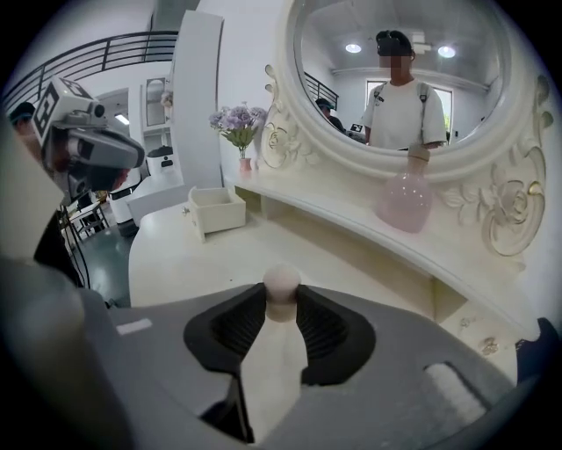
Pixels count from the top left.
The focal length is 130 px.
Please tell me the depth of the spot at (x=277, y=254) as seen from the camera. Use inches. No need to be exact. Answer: 9 in
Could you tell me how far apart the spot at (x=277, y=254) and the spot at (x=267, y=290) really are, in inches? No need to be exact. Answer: 5 in
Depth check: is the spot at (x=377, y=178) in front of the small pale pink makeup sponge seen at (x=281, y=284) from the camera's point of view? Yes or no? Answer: No
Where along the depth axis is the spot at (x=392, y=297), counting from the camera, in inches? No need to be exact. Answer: 6 in
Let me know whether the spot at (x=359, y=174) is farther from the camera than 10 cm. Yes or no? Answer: Yes
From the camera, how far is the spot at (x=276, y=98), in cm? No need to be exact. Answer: 28 cm
